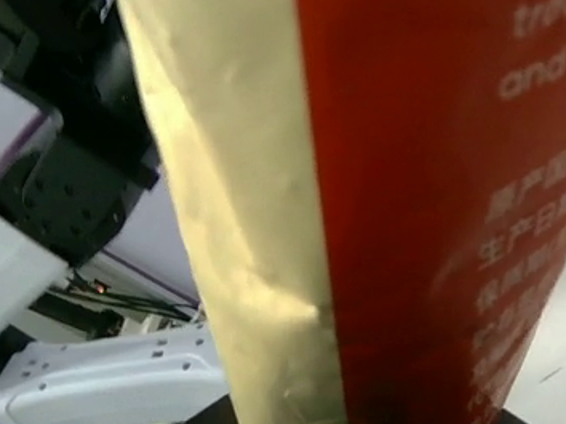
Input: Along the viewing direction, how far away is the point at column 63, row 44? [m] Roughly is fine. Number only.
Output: 0.28
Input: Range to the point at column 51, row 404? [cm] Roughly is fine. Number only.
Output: 43
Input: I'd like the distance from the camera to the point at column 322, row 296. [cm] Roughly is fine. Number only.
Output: 6
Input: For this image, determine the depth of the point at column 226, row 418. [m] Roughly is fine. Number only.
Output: 0.10
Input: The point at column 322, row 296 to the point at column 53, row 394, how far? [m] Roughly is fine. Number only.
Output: 0.41
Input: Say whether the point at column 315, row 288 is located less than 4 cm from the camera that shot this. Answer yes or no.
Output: No
